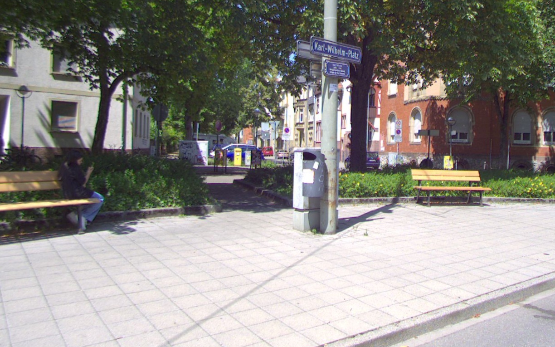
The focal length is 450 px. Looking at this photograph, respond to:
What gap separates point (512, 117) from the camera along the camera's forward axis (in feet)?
98.8

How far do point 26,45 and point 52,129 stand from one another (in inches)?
169

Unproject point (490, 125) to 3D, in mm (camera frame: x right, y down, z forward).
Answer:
(15123, -3226, 30374)

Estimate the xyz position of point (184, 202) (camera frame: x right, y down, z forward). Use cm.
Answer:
(-168, 50, 859)

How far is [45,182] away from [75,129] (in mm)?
21088

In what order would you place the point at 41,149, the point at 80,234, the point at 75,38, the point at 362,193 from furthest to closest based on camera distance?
the point at 41,149 > the point at 75,38 > the point at 362,193 > the point at 80,234

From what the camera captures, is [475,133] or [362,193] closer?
[362,193]

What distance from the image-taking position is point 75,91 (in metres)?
26.0

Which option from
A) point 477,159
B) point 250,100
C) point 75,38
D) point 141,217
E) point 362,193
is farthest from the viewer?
point 250,100

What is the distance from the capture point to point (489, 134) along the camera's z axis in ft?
99.9

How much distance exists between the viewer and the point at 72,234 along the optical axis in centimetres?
654

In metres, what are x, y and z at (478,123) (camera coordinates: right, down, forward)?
(14.29, -3.43, 30.51)

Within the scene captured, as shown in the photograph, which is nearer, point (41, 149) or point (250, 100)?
point (41, 149)

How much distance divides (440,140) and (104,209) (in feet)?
90.4

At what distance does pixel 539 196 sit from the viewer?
11.9 meters

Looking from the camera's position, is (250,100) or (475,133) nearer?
(475,133)

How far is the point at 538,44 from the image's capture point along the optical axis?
43.6ft

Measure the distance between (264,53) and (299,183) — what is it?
17.3 ft

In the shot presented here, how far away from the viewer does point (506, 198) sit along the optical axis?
11688 millimetres

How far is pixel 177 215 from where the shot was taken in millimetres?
8269

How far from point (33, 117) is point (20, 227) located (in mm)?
20762

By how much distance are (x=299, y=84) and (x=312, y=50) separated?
16.0ft

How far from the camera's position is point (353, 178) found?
10921 mm
